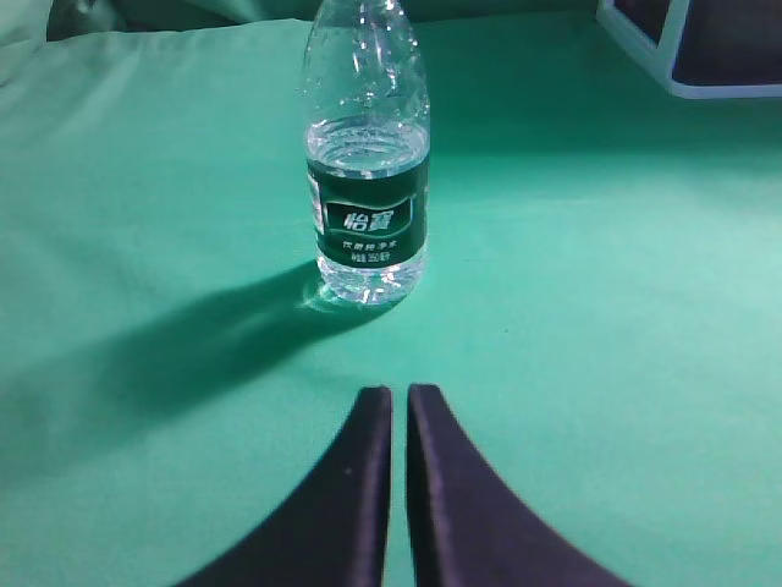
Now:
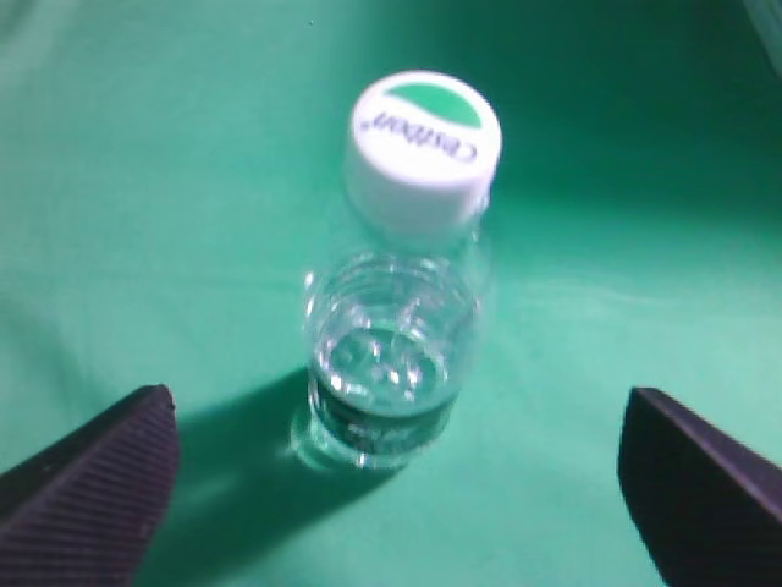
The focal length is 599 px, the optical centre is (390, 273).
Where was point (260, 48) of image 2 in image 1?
[260, 100]
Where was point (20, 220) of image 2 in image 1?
[84, 201]
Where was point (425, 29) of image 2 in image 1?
hidden
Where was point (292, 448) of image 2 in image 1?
[305, 303]
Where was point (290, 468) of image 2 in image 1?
[306, 313]
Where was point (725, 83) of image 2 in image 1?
[615, 87]
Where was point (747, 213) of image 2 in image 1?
[644, 150]
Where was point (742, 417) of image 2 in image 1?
[659, 255]
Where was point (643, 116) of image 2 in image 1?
[555, 109]
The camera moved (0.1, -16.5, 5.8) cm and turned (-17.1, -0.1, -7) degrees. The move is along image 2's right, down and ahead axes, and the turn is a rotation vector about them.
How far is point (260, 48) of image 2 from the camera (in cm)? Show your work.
Match in image 1: (260, 100)
Lens distortion: small
Corrected for the turn = (260, 100) rotated by (17.1, 0.1, 7) degrees = (279, -137)
Parallax in y = -137 − 48 = -185 px
Pixels from centre = -137 − 273 = -410 px
Depth = (focal length × move down − pixels from centre × move ahead) ÷ parallax = (599 × (-16.5) − (-410) × 5.8) ÷ (-185) = (-9883.5 − (-2378)) ÷ (-185) = -7505.5 ÷ (-185) = 40.6 cm
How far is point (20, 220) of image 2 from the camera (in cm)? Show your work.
Match in image 1: (84, 201)
Lens distortion: small
Corrected for the turn = (84, 201) rotated by (17.1, 0.1, 7) degrees = (79, -35)
Parallax in y = -35 − 220 = -255 px
Pixels from centre = -35 − 273 = -308 px
Depth = (focal length × move down − pixels from centre × move ahead) ÷ parallax = (599 × (-16.5) − (-308) × 5.8) ÷ (-255) = (-9883.5 − (-1786.4)) ÷ (-255) = -8097.1 ÷ (-255) = 31.8 cm
